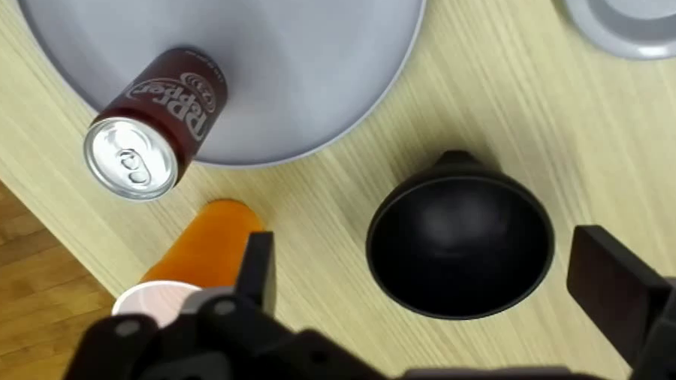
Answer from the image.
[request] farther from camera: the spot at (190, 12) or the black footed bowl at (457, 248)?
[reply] the black footed bowl at (457, 248)
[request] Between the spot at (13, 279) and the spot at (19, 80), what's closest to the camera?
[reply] the spot at (19, 80)
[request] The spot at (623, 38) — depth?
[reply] 329 mm
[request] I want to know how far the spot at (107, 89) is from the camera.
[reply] 387 mm
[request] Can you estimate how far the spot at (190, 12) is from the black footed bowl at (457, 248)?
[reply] 254 mm
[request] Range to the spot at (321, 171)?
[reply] 412 mm
